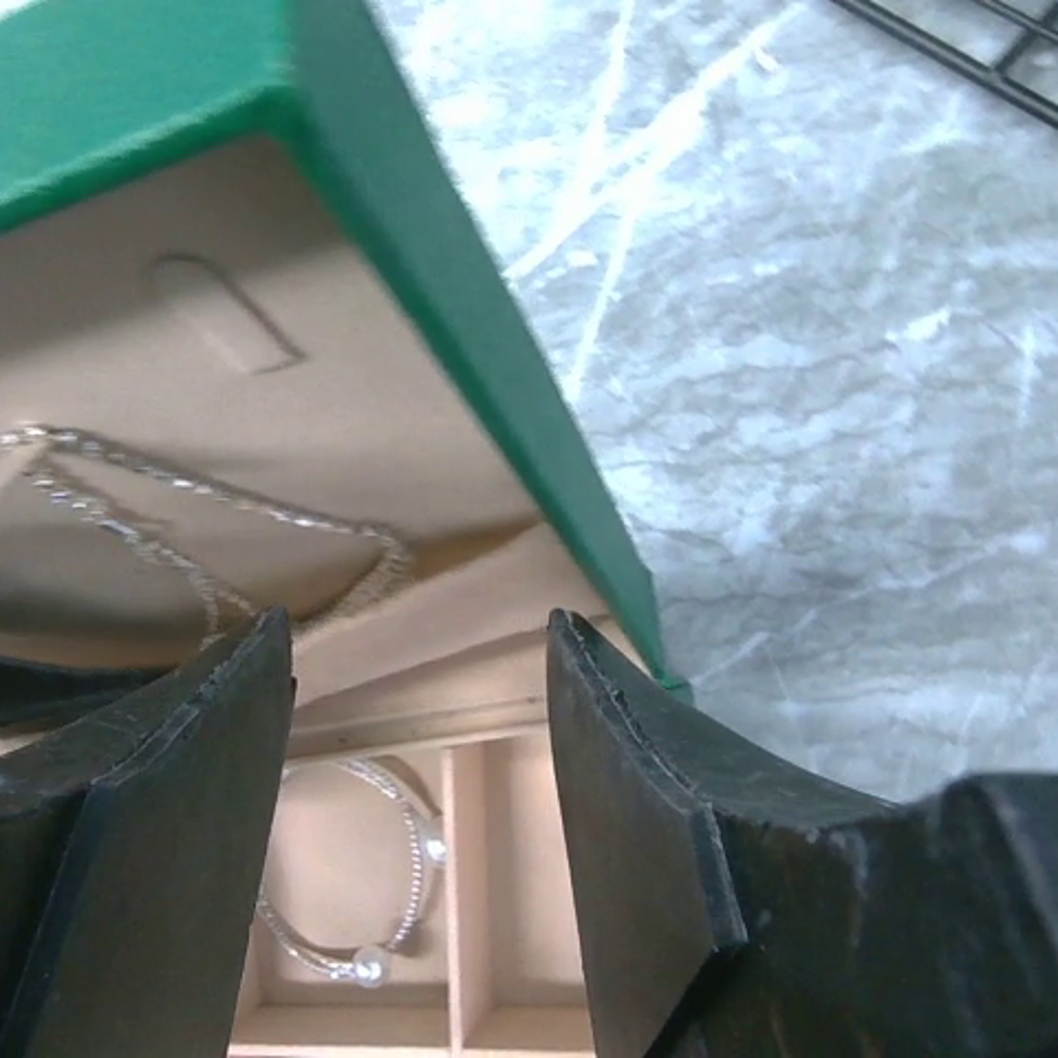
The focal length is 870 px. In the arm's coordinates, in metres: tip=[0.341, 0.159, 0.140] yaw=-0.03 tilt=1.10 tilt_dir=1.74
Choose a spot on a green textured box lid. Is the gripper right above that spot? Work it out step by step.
Green textured box lid: at (69, 98)
Where the gripper would land: (524, 647)
Offset right in the image ≈ 0.004 m
Offset up in the image ≈ 0.042 m
Image right, in the arm's axes = (cos(yaw), sin(yaw)) = (cos(-0.03), sin(-0.03)) = (1.000, -0.030)
Image up, in the arm's axes = (-sin(yaw), cos(yaw)) = (0.030, 1.000)
Move = offset right × image right + offset up × image up = 0.004 × (1.000, -0.030) + 0.042 × (0.030, 1.000) = (0.005, 0.042) m
Target = tip + move = (0.341, 0.159) + (0.005, 0.042) = (0.346, 0.201) m
Distance to move = √(0.005² + 0.042²) = 0.042 m
Lined up (within 0.02 m)? 0.042 ≥ 0.02, so no
